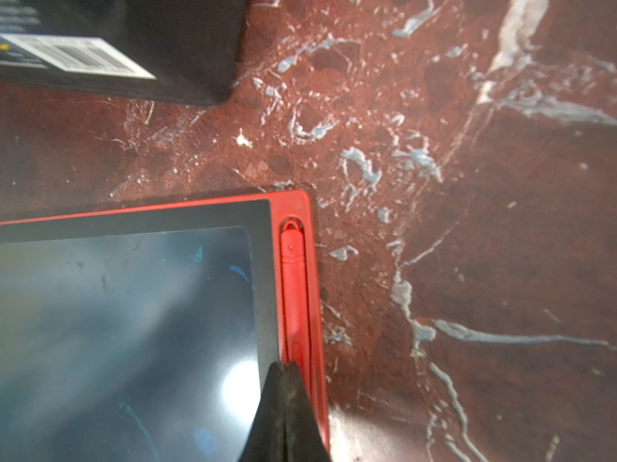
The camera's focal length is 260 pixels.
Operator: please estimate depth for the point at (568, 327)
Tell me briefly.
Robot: Approximately 9.0 cm.
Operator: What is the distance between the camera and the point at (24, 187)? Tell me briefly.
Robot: 12.7 cm, roughly.
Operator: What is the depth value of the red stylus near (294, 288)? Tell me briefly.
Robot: About 9.9 cm.
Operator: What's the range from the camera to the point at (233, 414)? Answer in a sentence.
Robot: Its depth is about 10.4 cm.
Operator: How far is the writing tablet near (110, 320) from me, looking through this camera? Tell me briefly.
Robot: Somewhere near 11.3 cm.
